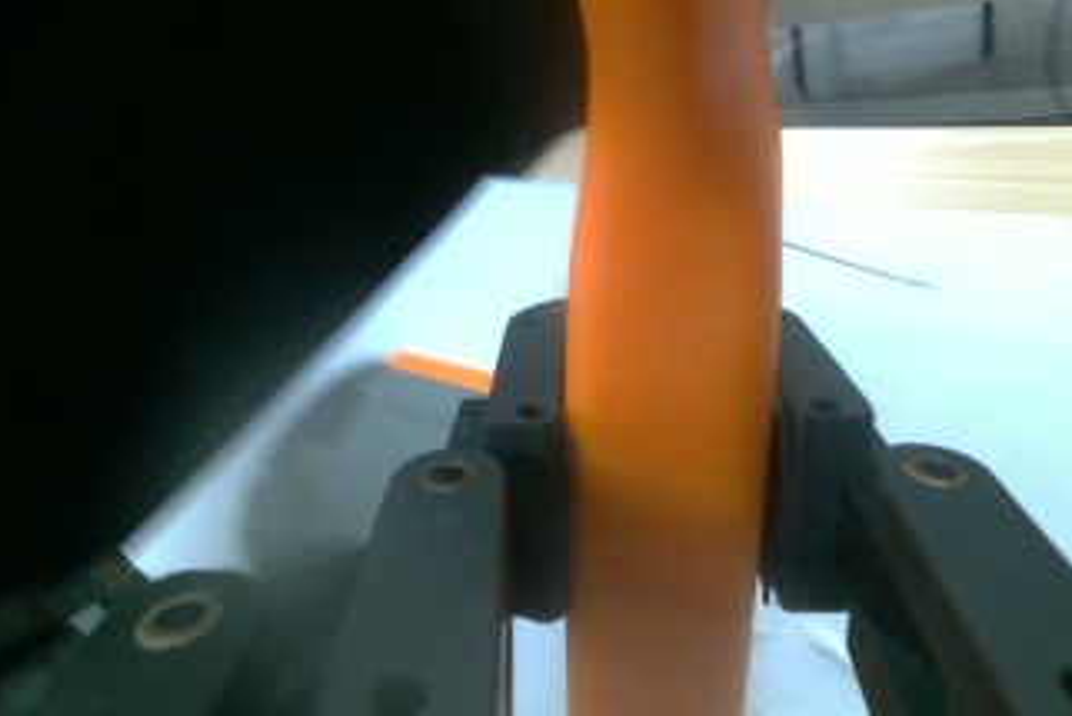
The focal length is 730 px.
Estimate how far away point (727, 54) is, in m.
0.072
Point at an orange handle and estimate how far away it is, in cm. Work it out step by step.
Position in the image: (674, 291)
Endpoints: (567, 316), (777, 316)
Span in the image = 777 - 567 = 210 px
Actual span ~ 2.3 cm
Depth = focal length * actual span / span in the image = 730 * 2.3 / 210 = 8.0 cm
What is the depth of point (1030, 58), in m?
1.471
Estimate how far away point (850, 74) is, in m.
1.728
